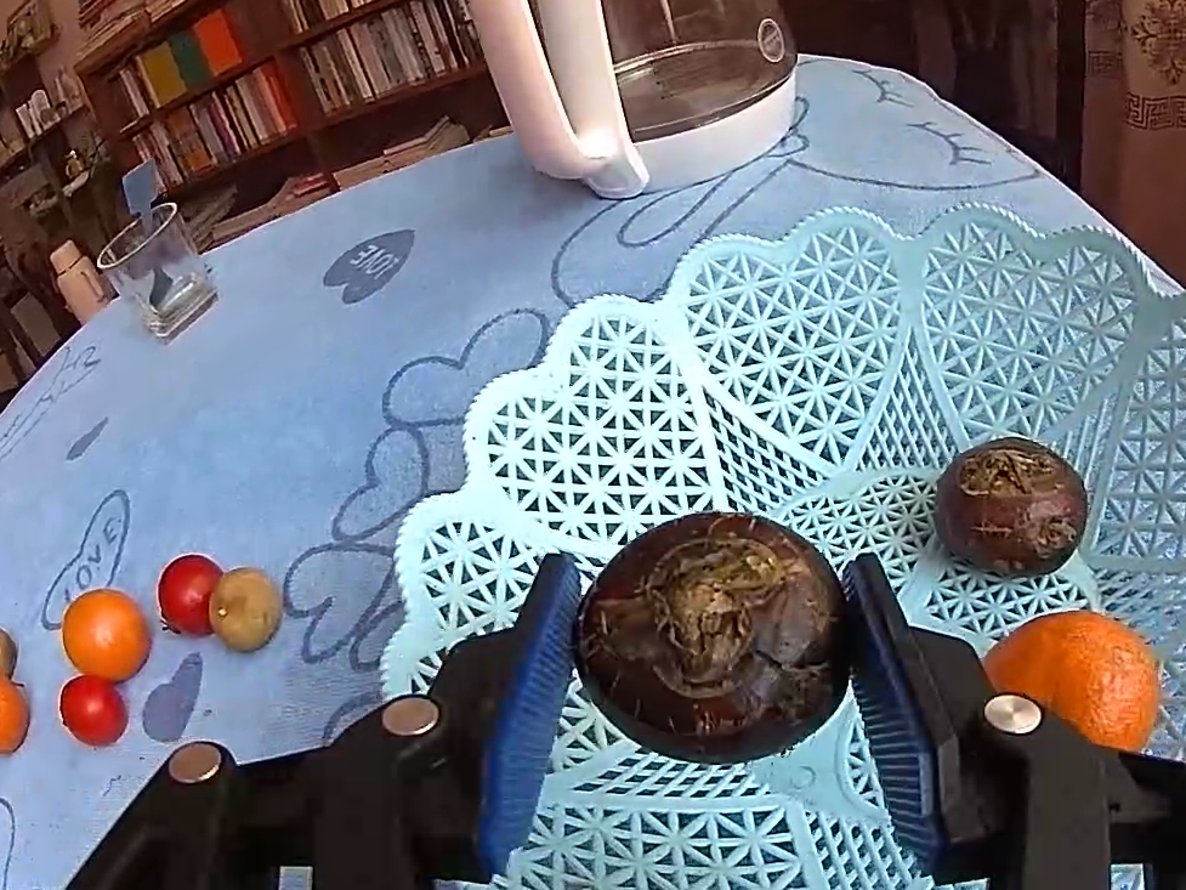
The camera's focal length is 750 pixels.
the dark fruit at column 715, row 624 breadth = 3.9 centimetres
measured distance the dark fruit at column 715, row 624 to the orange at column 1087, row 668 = 7.5 centimetres
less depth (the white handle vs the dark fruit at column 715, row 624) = The dark fruit
